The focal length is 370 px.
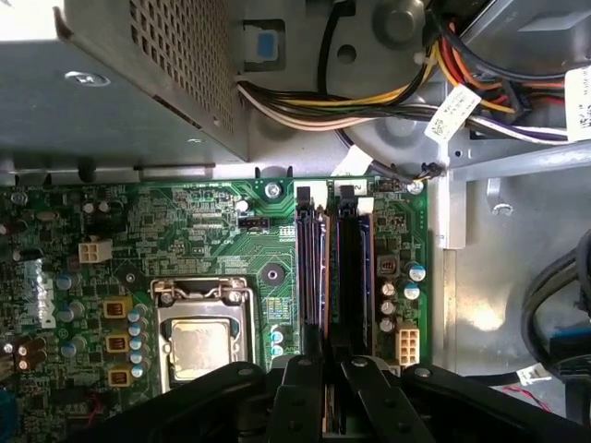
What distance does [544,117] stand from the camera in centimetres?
17.7

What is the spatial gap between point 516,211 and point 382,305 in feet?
0.317

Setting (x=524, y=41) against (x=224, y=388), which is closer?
(x=224, y=388)

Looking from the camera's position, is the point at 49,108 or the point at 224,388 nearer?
the point at 49,108

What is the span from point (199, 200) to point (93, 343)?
3.79 inches

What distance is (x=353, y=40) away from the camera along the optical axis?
191mm

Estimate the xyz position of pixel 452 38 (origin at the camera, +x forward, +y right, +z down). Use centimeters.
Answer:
(11.4, 5.0, -5.9)

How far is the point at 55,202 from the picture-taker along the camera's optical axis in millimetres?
189

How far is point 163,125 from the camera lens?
9.5 cm

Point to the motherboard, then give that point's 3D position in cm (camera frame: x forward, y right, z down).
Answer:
(213, 232), at (18.9, -4.3, 0.3)

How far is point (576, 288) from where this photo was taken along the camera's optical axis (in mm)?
202

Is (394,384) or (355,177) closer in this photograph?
(394,384)

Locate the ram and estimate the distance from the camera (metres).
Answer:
(325,278), 0.165 metres

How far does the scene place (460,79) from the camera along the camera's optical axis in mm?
152

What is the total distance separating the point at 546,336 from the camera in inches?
8.03

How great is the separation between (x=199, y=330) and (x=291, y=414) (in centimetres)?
11.8

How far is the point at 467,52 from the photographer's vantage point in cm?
11.0

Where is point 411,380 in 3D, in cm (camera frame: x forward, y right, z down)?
(10.3, 3.3, 4.4)

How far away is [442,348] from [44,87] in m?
0.211
